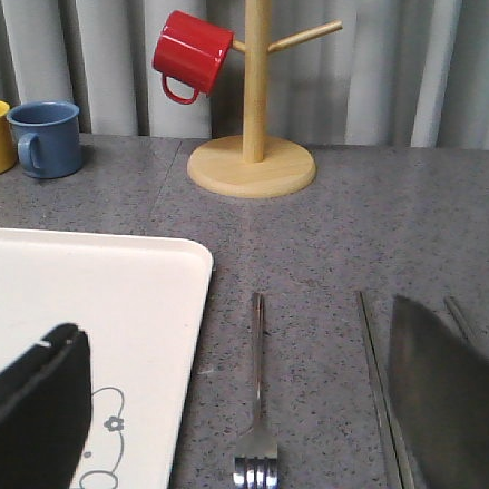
### Give me the side offset to the fork, measured from the fingertips.
Approximately 10 millimetres right.

### Project the fingertip-to-fork vector onto the approach axis: how long is it?
151 millimetres along the approach axis.

### vertical gripper-frame offset to the fork?
Approximately 169 millimetres down.

